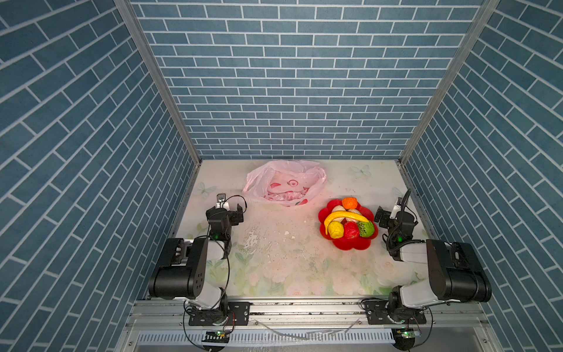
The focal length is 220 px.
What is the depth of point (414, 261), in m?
0.622
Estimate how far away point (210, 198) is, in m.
1.072
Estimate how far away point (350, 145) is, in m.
1.195
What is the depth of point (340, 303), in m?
0.787
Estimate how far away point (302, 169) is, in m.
1.088
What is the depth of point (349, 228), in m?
0.902
